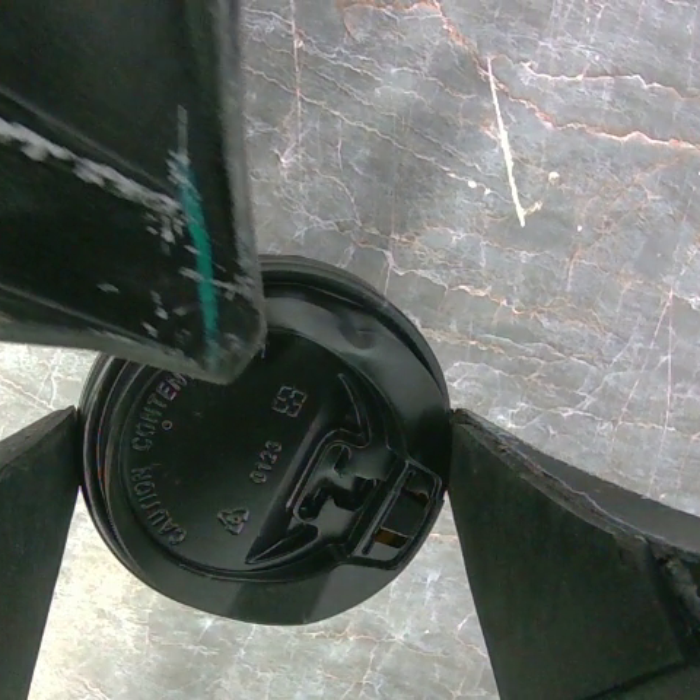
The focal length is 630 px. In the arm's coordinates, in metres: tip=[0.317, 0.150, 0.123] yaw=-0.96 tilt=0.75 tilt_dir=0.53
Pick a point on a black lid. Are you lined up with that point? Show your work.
Black lid: at (267, 477)
Where the gripper would land, going straight down: (259, 422)
Gap right in the picture ≈ 0.001 m
Gap up in the picture ≈ -0.009 m
Picture right, in the arm's axes = (cos(yaw), sin(yaw)) = (cos(-0.96), sin(-0.96)) = (0.574, -0.819)
Picture up, in the arm's axes = (-sin(yaw), cos(yaw)) = (0.819, 0.574)
Move = gap right × picture right + gap up × picture up = 0.001 × (0.574, -0.819) + (-0.009) × (0.819, 0.574) = (-0.007, -0.006) m
New position = tip + move = (0.317, 0.150) + (-0.007, -0.006) = (0.310, 0.144) m
Length of the move = √((-0.007)² + (-0.006)²) = 0.009 m
Lined up (within 0.02 m)? 0.009 < 0.02, so yes
